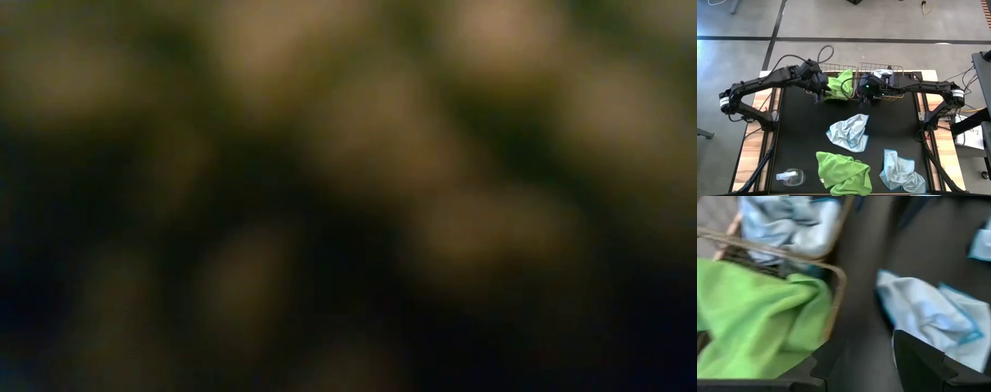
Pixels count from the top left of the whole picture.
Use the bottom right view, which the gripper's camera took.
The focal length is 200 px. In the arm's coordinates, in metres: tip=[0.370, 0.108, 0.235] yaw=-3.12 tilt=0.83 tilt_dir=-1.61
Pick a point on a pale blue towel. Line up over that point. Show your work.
Pale blue towel: at (788, 219)
Going straight down, the gripper lands at: (851, 382)
Error right in the image ≈ -0.122 m
Error up in the image ≈ 0.277 m
Image right, in the arm's axes = (cos(yaw), sin(yaw)) = (cos(-3.12), sin(-3.12)) = (-1.000, -0.022)
Image up, in the arm's axes = (-sin(yaw), cos(yaw)) = (0.022, -1.000)
Move = error right · image right + error up · image up = -0.122 · (-1.000, -0.022) + 0.277 · (0.022, -1.000) = (0.128, -0.274) m
Goal = tip + move = (0.370, 0.108) + (0.128, -0.274) = (0.498, -0.166) m
Length of the move = √(0.128² + (-0.274)²) = 0.302 m
Lined up before moving (within 0.02 m)? 0.302 ≥ 0.02, so no
